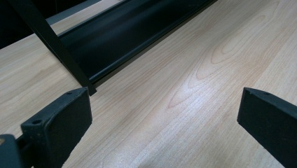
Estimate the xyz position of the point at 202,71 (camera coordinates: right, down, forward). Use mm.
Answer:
(54, -13, 151)

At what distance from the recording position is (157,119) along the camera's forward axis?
0.125 metres

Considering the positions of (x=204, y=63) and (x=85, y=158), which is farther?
(x=204, y=63)

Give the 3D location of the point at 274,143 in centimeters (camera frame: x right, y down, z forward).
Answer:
(5.4, 2.5, 6.5)

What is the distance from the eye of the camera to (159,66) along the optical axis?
17.2 cm

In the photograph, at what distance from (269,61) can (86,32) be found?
27.6 centimetres

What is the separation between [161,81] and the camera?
6.09 inches

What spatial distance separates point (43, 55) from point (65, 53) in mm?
201

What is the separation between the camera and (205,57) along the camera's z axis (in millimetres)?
166

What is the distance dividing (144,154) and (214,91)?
0.255 feet

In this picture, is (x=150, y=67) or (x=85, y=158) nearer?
(x=85, y=158)

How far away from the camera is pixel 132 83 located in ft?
0.534

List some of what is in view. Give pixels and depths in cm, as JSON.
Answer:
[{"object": "rack leg", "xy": [56, 45], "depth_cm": 11.7}]

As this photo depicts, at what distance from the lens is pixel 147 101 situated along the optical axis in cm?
14.1

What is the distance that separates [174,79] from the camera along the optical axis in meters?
0.153

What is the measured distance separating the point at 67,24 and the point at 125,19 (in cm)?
19.3

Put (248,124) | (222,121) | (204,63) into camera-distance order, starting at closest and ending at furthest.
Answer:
(248,124) < (222,121) < (204,63)

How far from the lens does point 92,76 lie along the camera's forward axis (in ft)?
0.567
